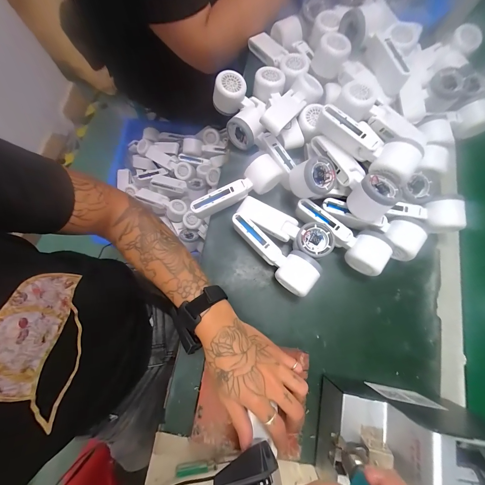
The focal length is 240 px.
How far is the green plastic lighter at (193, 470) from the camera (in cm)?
33.0
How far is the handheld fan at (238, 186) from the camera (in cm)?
41.2
